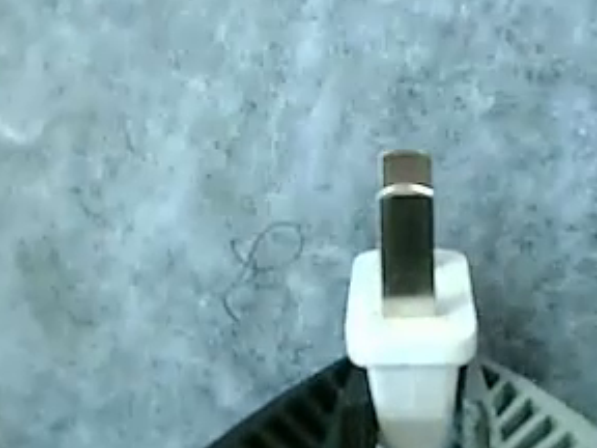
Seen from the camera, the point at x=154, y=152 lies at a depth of 0.156 m.
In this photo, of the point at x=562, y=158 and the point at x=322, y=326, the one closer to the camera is the point at x=562, y=158.
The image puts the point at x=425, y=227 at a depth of 0.114 m.
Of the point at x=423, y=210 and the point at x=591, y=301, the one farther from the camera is the point at x=591, y=301.
